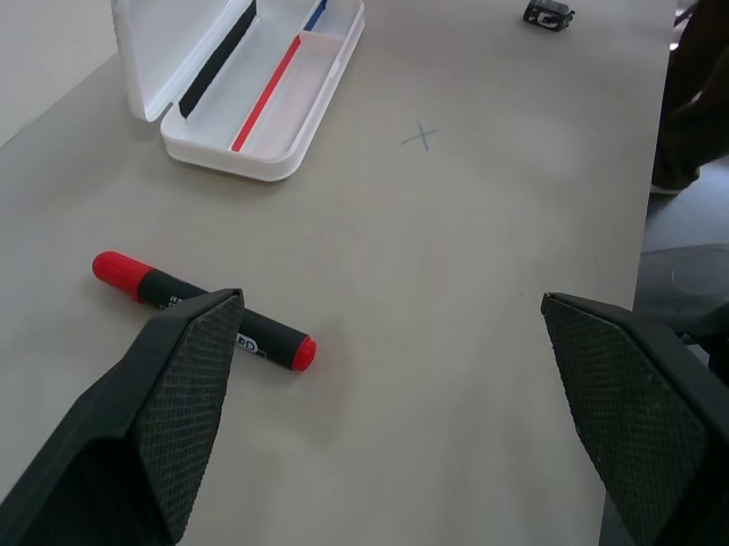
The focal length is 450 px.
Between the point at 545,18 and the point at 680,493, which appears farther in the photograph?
the point at 545,18

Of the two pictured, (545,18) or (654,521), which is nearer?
(654,521)

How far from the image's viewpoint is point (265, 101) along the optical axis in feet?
0.945

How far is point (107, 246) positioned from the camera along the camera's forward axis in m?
0.232

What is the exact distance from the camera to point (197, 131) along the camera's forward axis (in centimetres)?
27.2

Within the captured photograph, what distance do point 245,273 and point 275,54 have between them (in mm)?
180

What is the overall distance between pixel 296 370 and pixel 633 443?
0.144 metres

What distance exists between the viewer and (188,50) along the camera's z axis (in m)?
0.289

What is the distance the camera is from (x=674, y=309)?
0.420 m

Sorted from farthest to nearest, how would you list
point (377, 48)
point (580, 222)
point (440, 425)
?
point (377, 48)
point (580, 222)
point (440, 425)

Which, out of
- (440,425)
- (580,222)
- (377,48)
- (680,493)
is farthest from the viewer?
(377,48)

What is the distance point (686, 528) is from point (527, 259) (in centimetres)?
17.9

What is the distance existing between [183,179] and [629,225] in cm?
25.0

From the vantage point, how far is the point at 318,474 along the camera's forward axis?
0.172 m

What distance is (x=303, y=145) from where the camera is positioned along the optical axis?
25.9 cm

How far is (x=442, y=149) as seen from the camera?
268mm

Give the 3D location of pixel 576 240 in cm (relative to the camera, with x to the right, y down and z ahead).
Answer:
(11.4, -1.8, 23.9)

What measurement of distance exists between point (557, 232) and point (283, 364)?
0.523 ft

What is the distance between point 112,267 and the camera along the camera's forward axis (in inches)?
8.37

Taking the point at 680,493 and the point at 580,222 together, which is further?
the point at 580,222

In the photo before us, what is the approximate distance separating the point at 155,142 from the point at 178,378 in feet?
0.797

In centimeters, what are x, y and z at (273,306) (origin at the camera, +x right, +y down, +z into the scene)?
(-4.2, 1.5, 21.1)

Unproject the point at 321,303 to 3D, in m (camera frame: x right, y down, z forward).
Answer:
(-0.020, 0.013, 0.213)
